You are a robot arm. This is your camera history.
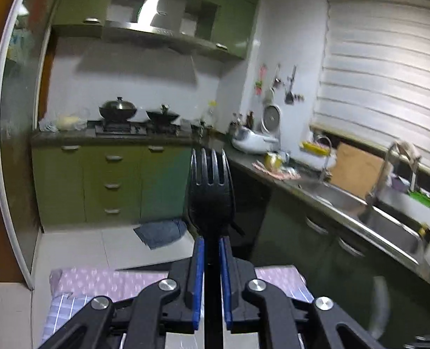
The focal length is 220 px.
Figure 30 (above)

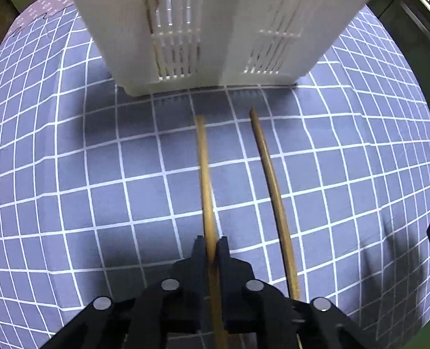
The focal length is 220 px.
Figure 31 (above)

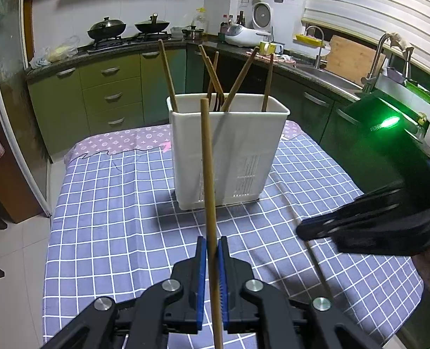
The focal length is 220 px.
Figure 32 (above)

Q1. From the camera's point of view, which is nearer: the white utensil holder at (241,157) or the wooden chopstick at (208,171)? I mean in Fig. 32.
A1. Closer: the wooden chopstick

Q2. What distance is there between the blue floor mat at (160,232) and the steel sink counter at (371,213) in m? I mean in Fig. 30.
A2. Straight line: 1.57 m.

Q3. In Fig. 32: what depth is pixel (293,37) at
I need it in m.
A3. Around 1.32 m.

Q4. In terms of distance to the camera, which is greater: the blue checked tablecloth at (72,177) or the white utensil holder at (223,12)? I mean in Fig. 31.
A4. That's the blue checked tablecloth.

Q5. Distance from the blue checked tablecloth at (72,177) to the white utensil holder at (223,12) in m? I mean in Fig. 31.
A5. About 0.13 m.

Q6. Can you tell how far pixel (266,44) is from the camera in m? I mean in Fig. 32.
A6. The camera is 1.05 m from pixel (266,44).

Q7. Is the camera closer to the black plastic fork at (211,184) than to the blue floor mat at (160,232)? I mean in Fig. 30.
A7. yep

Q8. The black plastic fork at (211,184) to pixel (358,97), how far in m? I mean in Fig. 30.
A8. Roughly 1.54 m in a straight line.

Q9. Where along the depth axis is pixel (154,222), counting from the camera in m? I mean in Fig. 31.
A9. Maybe 0.13 m.

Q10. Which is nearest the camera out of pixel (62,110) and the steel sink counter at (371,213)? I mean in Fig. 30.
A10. The steel sink counter at (371,213) is nearer.

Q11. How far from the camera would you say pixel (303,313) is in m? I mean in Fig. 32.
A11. It's about 0.06 m away.

